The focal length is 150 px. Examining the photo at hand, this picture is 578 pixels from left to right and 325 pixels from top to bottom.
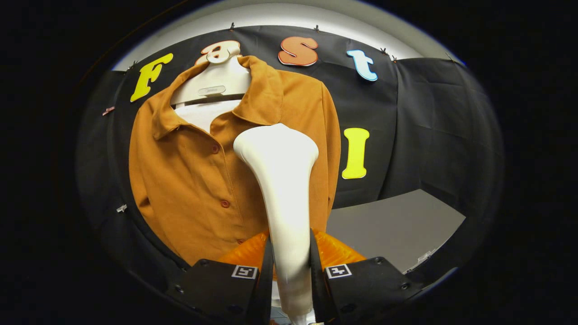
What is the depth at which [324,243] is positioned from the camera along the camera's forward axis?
0.106 m

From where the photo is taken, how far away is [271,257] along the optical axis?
0.087 meters

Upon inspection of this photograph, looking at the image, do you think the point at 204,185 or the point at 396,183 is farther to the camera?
the point at 396,183

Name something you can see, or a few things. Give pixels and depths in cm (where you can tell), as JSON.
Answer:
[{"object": "white hanger", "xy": [216, 83]}, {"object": "orange-brown buttoned shirt", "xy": [190, 180], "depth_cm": 19.6}, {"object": "white garment steamer", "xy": [282, 180], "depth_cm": 11.9}]

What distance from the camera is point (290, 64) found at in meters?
0.539

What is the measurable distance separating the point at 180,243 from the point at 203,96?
329 mm

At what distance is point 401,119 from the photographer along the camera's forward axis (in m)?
0.746

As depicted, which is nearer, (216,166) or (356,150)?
(216,166)

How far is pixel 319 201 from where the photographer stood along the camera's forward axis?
236mm

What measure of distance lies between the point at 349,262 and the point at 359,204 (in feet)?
3.166

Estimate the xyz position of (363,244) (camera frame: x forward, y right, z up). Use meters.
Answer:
(0.266, 0.163, -0.200)

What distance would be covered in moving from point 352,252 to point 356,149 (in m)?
0.772

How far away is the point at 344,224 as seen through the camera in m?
0.351

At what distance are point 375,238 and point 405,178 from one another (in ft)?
2.555

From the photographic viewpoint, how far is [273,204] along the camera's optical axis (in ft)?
0.382

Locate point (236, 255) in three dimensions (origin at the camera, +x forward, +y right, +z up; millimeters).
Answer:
(83, -40, -72)

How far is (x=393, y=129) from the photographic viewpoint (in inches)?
31.04
